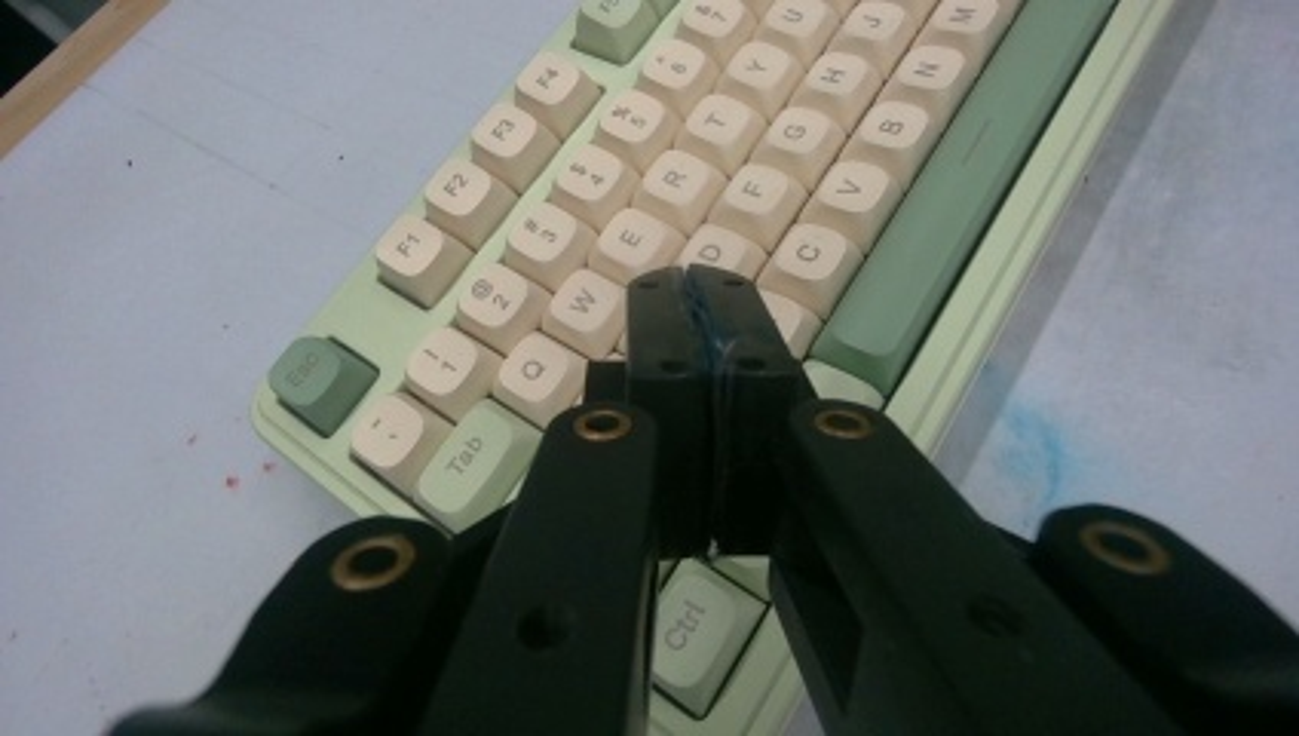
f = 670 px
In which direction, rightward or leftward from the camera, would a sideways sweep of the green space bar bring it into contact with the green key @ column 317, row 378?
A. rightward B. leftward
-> B.
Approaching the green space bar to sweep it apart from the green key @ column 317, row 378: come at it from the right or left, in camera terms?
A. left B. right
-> A.
